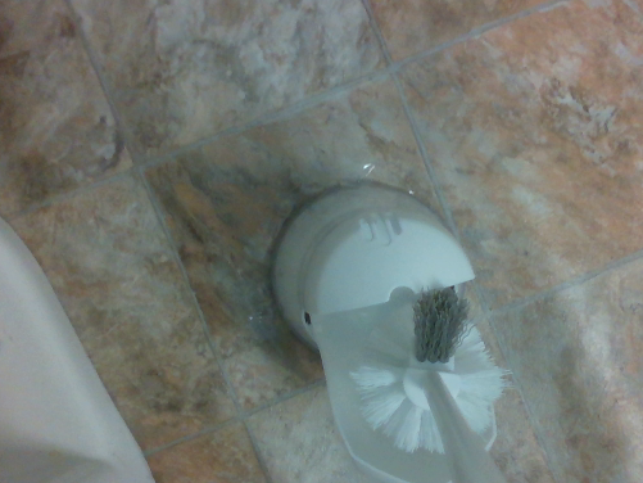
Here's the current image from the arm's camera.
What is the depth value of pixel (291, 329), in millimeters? 574 mm
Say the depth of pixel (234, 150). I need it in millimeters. 572 mm
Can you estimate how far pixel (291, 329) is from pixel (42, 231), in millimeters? 193 mm
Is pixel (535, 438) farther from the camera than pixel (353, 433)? yes
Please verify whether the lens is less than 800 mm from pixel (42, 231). yes
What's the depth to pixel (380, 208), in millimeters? 452 mm
